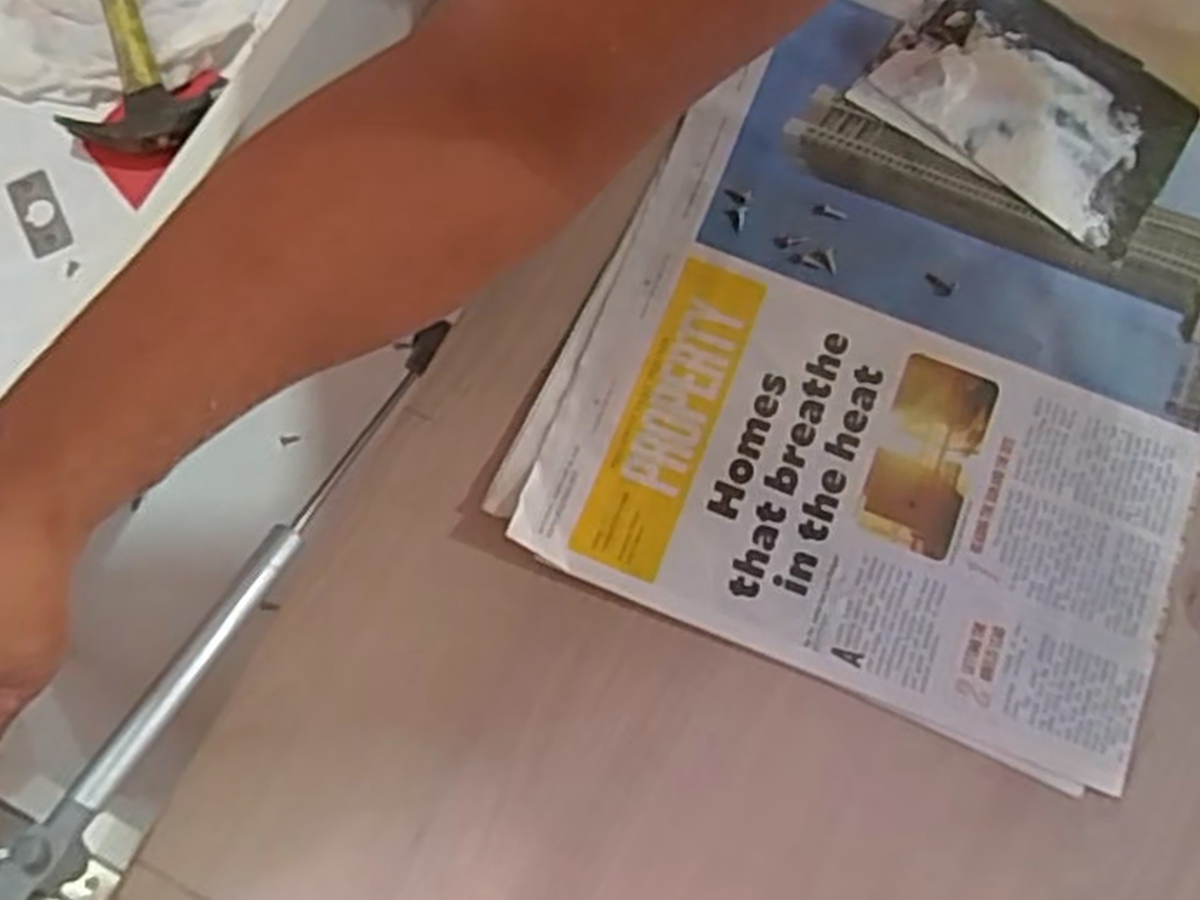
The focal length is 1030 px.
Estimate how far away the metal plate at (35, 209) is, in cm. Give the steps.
Endpoints: (22, 175), (55, 254)
Real size ≈ 5.5 cm
Apparent size = √((55 - 22)² + (254 - 175)²) = 86 px
Depth = focal length · real size / apparent size = 1030 · 5.5 / 86 = 65.9 cm
